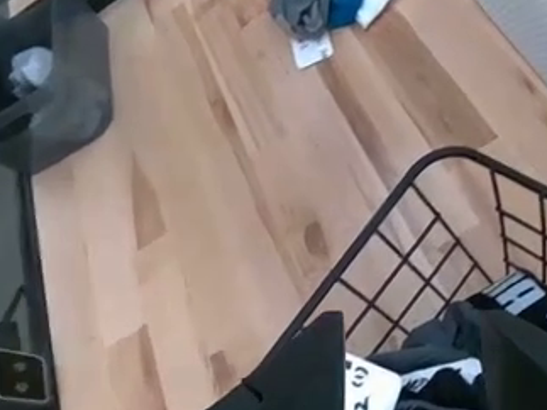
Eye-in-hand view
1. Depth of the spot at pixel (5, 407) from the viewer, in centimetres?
43.6
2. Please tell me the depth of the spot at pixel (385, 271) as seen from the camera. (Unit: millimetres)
368
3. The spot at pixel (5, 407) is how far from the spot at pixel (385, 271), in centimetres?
29.9
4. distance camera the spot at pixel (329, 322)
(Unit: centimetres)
9.7
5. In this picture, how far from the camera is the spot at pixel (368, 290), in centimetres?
36.9
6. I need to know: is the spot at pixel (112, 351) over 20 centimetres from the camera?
yes
